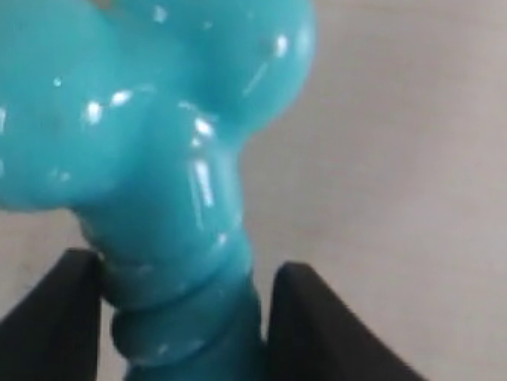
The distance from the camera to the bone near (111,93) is 99 millimetres.
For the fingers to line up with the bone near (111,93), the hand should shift 9 millimetres to the left.
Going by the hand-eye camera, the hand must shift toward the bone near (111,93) up.
